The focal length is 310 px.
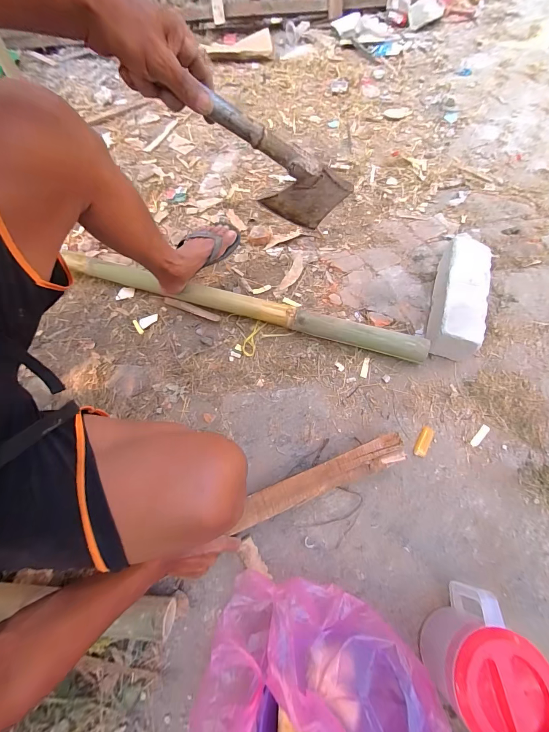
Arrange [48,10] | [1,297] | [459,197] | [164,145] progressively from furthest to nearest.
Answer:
[164,145] > [459,197] > [1,297] > [48,10]

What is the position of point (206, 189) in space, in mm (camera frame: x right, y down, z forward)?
(-259, -673, 1180)

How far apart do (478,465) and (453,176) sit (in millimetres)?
1051

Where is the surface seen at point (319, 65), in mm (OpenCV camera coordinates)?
(229, -1537, 1584)

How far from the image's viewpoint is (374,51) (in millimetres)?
1629

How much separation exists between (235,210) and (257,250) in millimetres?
219

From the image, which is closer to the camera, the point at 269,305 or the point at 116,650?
the point at 116,650

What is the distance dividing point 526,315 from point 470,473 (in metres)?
0.487

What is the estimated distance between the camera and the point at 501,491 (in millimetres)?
651

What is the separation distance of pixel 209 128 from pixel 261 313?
42.30 inches

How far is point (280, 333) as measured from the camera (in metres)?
0.841

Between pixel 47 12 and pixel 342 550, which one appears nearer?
pixel 47 12

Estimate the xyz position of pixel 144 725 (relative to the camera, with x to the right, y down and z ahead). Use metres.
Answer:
(-0.216, 0.597, 0.515)

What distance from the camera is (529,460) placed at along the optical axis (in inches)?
26.70

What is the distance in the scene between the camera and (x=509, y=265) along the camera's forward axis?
92.0cm

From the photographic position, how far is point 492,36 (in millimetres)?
1679

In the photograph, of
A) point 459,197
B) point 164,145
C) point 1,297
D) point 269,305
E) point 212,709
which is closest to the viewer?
point 1,297

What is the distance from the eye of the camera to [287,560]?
606mm

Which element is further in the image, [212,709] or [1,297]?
[212,709]

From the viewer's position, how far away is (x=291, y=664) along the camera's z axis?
423 mm

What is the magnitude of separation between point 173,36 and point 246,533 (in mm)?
744

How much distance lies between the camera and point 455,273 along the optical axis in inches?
30.31

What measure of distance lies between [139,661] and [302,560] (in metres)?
0.331
